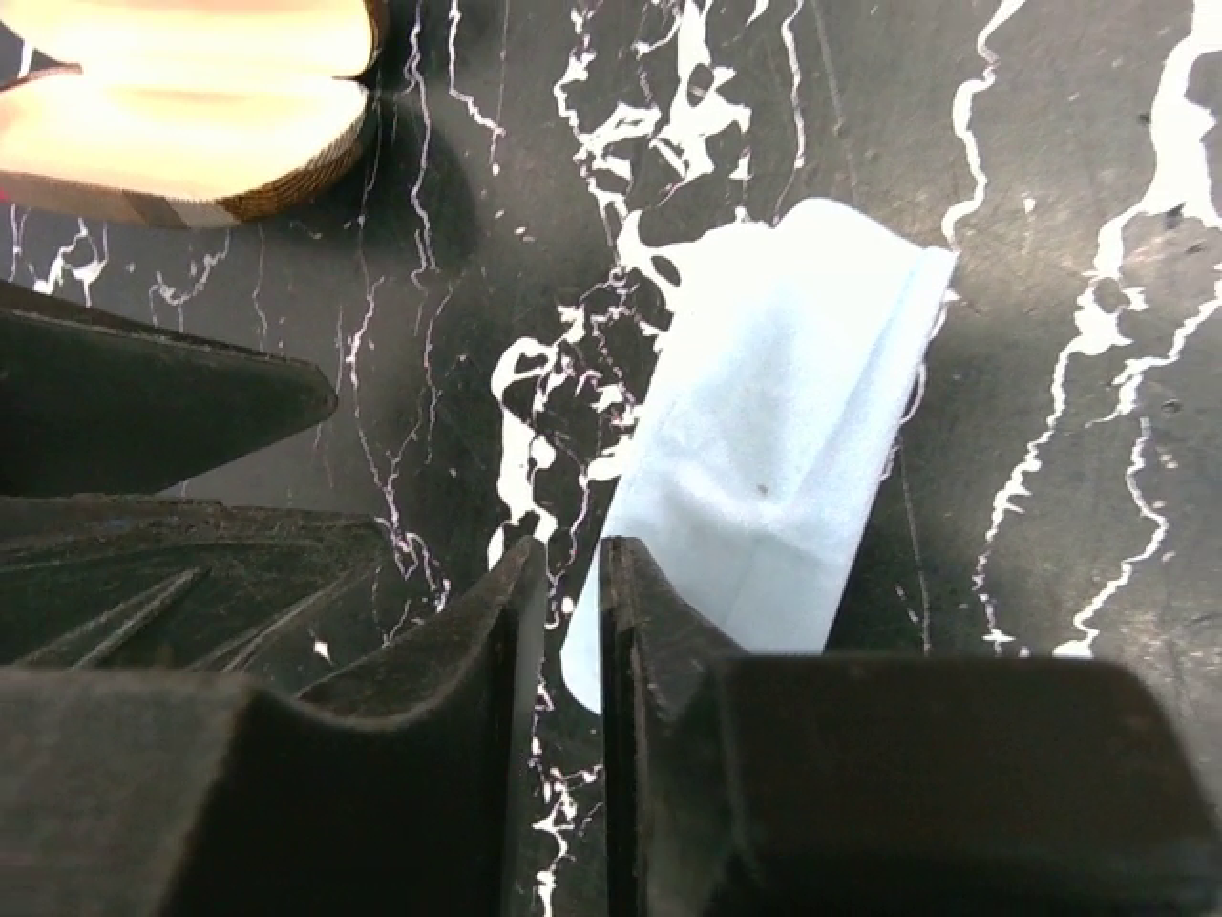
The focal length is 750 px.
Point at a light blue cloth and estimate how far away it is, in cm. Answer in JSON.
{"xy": [808, 314], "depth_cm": 17.3}
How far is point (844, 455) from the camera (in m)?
0.174
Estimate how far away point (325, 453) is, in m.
0.240
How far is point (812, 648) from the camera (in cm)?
18.2
